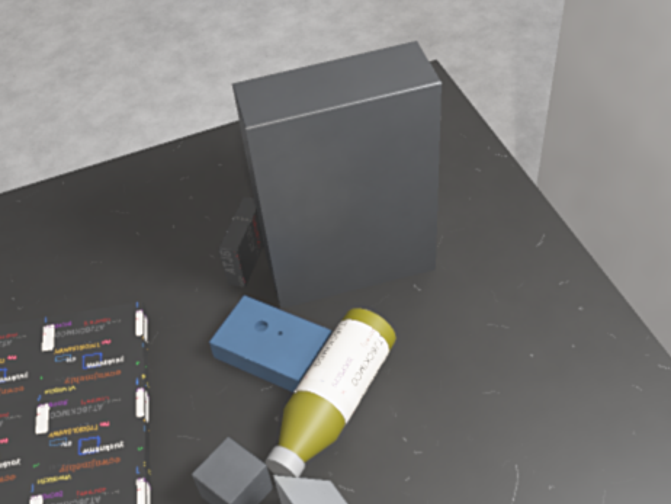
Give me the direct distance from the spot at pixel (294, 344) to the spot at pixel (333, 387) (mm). 77
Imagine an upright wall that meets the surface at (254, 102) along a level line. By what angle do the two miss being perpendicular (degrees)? 0
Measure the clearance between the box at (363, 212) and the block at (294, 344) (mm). 16
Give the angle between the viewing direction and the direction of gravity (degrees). 41
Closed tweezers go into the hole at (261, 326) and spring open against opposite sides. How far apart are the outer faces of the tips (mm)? 13
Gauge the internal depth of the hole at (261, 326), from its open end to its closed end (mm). 8
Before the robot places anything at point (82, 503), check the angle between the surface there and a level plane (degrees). 0
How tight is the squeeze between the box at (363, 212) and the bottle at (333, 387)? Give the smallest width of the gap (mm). 49
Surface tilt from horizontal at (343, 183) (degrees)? 90
